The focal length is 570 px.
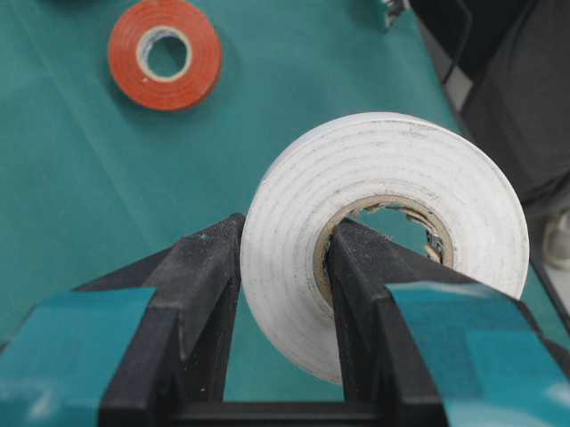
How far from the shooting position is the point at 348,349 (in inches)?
4.75

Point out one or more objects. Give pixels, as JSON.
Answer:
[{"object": "white tape roll", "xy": [383, 223]}]

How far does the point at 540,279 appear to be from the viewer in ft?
1.340

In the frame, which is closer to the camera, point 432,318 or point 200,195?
point 432,318

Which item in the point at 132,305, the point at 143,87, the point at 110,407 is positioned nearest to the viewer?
the point at 110,407

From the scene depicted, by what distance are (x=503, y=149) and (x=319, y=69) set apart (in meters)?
0.405

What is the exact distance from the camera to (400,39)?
15.65 inches

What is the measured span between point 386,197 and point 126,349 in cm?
8.1

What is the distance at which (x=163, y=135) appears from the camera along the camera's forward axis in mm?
407

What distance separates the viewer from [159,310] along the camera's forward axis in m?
0.091

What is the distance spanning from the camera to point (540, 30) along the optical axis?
689 millimetres

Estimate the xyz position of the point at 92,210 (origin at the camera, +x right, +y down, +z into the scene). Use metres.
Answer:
(-0.134, 0.000, 0.412)

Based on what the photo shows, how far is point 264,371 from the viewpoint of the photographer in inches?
16.42

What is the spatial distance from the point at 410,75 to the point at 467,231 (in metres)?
0.281

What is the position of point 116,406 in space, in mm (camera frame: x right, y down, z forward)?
(-20, 24, 69)

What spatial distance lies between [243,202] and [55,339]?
0.329 m

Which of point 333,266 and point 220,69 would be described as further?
point 220,69

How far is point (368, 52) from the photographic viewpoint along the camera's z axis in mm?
399
